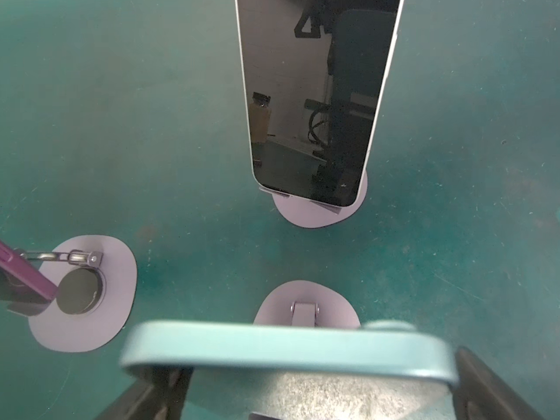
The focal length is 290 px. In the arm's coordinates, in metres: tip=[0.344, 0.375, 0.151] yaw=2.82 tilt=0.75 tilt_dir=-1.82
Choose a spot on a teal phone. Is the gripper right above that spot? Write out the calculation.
Teal phone: at (289, 349)
Where the gripper would land: (327, 325)
Error right in the image ≈ -0.002 m
Error up in the image ≈ 0.012 m (measured parallel to the ground, though from here the point appears below the landing spot)
Image right, in the arm's axes = (cos(yaw), sin(yaw)) = (cos(2.82), sin(2.82)) = (-0.949, 0.316)
Image up, in the arm's axes = (-sin(yaw), cos(yaw)) = (-0.316, -0.949)
Move = error right · image right + error up · image up = -0.002 · (-0.949, 0.316) + 0.012 · (-0.316, -0.949) = (-0.002, -0.012) m
Target = tip + move = (0.344, 0.375) + (-0.002, -0.012) = (0.342, 0.363) m
Distance to move = √((-0.002)² + (-0.012)²) = 0.012 m
Lined up (within 0.02 m)? 0.012 < 0.02, so yes
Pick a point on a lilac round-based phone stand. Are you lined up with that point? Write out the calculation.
Lilac round-based phone stand: at (306, 303)
Where the gripper would land: (327, 325)
Error right in the image ≈ -0.015 m
Error up in the image ≈ 0.015 m
Image right, in the arm's axes = (cos(yaw), sin(yaw)) = (cos(2.82), sin(2.82)) = (-0.949, 0.316)
Image up, in the arm's axes = (-sin(yaw), cos(yaw)) = (-0.316, -0.949)
Move = error right · image right + error up · image up = -0.015 · (-0.949, 0.316) + 0.015 · (-0.316, -0.949) = (0.009, -0.019) m
Target = tip + move = (0.344, 0.375) + (0.009, -0.019) = (0.353, 0.356) m
Distance to move = √(0.009² + (-0.019)²) = 0.021 m
Lined up (within 0.02 m)? 0.021 ≥ 0.02, so no
